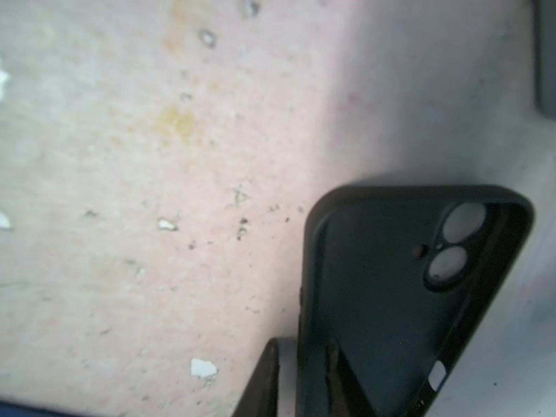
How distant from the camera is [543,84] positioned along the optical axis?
0.201ft

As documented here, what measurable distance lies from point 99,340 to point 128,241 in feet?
0.129

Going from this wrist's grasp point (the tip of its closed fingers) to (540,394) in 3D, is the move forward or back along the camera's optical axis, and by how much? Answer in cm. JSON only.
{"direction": "forward", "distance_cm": 7.6}

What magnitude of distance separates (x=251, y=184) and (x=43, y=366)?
90 millimetres

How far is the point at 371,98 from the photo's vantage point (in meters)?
0.061

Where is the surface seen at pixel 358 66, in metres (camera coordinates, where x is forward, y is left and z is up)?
(0.058, -0.020, 0.033)

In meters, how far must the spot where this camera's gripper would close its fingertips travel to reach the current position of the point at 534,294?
0.127

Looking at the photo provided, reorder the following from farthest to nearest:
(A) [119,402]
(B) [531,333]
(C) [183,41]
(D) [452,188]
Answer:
(B) [531,333], (A) [119,402], (D) [452,188], (C) [183,41]

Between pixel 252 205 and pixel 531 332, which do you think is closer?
pixel 252 205

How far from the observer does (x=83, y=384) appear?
0.089 meters

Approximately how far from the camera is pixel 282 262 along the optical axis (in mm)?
79

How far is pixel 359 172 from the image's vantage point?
0.227 feet

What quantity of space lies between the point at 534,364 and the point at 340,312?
0.576 ft

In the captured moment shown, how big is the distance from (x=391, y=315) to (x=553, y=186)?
0.078m

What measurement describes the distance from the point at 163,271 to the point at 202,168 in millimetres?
33

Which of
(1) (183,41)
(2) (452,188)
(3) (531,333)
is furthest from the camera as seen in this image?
(3) (531,333)

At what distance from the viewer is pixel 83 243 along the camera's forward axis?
6.7cm

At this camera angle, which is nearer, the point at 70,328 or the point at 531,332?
the point at 70,328

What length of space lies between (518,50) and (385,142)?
0.042 metres

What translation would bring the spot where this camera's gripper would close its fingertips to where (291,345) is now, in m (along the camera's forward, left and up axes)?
(0.003, 0.002, 0.001)

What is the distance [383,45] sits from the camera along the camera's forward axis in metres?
0.056

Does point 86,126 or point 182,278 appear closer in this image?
point 86,126

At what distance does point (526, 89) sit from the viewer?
2.54 inches

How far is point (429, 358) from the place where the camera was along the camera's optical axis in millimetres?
112

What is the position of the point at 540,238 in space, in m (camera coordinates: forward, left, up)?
(0.092, -0.114, -0.012)

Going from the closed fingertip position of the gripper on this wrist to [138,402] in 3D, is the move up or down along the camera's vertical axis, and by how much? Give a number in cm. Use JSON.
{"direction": "down", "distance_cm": 2.0}

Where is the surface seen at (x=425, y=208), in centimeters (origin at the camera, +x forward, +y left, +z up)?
(7.4, -4.9, 0.0)
